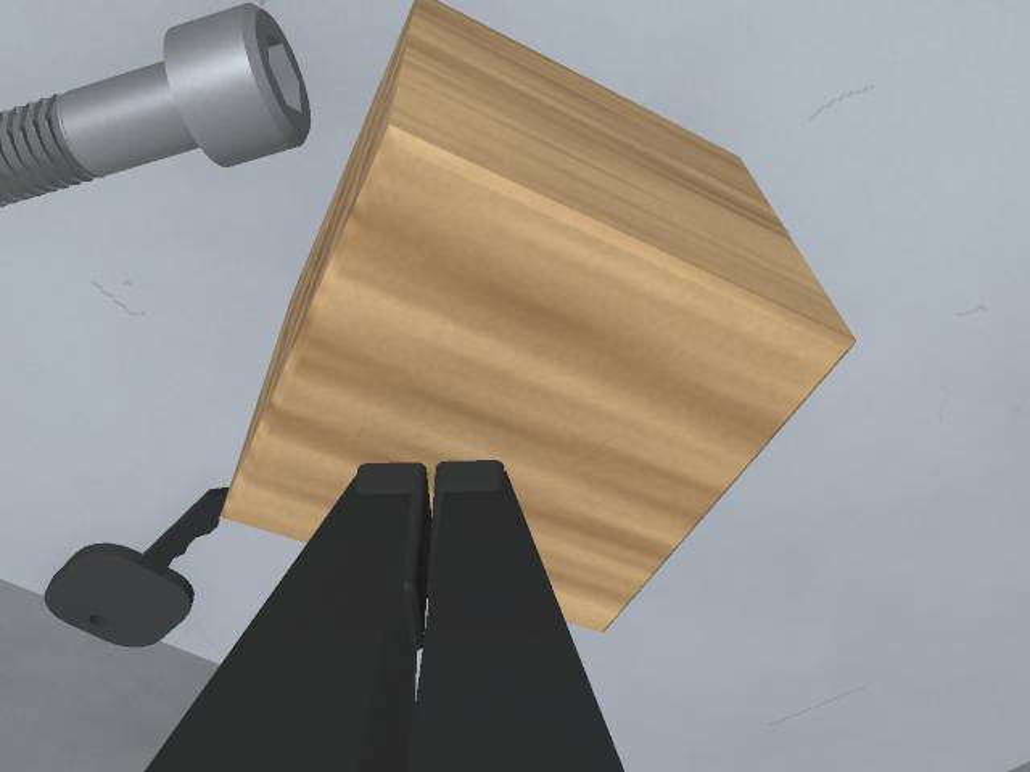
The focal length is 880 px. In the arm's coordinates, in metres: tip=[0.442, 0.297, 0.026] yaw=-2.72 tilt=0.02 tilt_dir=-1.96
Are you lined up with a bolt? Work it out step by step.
Bolt: at (164, 108)
Where the gripper would land: (436, 450)
Offset right in the picture ≈ -0.034 m
Offset up in the picture ≈ 0.026 m
Picture right, in the arm's axes = (cos(yaw), sin(yaw)) = (cos(-2.72), sin(-2.72)) = (-0.912, -0.409)
Picture up, in the arm's axes = (-sin(yaw), cos(yaw)) = (0.409, -0.912)
Move = offset right × picture right + offset up × picture up = -0.034 × (-0.912, -0.409) + 0.026 × (0.409, -0.912) = (0.042, -0.010) m
New position = tip + move = (0.442, 0.297) + (0.042, -0.010) = (0.484, 0.287) m
Distance to move = √(0.042² + (-0.010)²) = 0.043 m
Lined up (within 0.02 m)? 0.043 ≥ 0.02, so no
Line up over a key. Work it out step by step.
Key: at (132, 583)
Where the gripper would land: (436, 450)
Offset right in the picture ≈ -0.070 m
Offset up in the picture ≈ -0.076 m
Picture right, in the arm's axes = (cos(yaw), sin(yaw)) = (cos(-2.72), sin(-2.72)) = (-0.912, -0.409)
Picture up, in the arm's axes = (-sin(yaw), cos(yaw)) = (0.409, -0.912)
Move = offset right × picture right + offset up × picture up = -0.070 × (-0.912, -0.409) + (-0.076) × (0.409, -0.912) = (0.033, 0.098) m
New position = tip + move = (0.442, 0.297) + (0.033, 0.098) = (0.475, 0.395) m
Distance to move = √(0.033² + 0.098²) = 0.103 m
Lined up already (within 0.02 m)? 0.103 ≥ 0.02, so no
